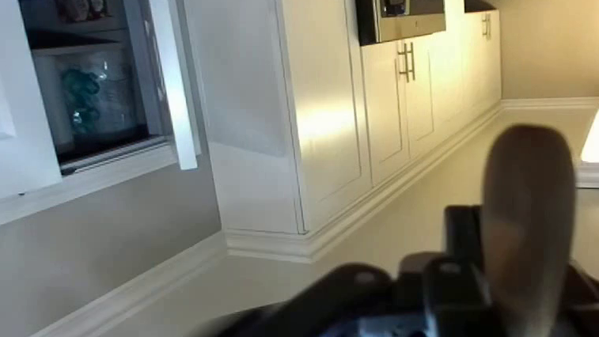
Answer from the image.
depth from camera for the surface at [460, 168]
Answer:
2.581 m
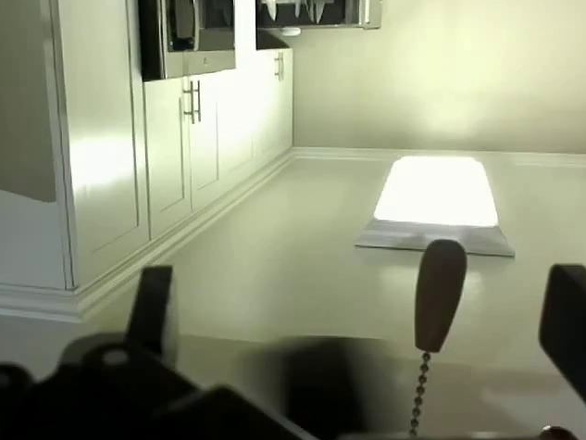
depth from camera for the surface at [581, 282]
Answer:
0.151 m
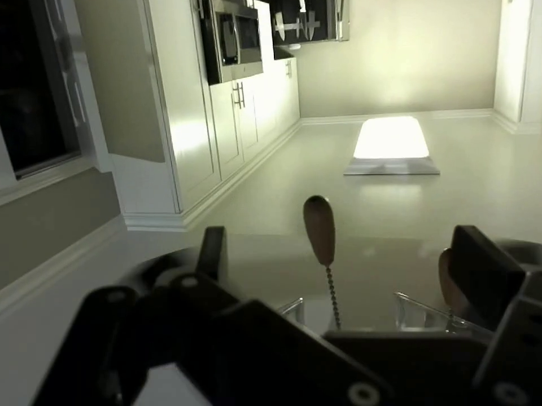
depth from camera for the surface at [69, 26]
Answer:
1.243 m
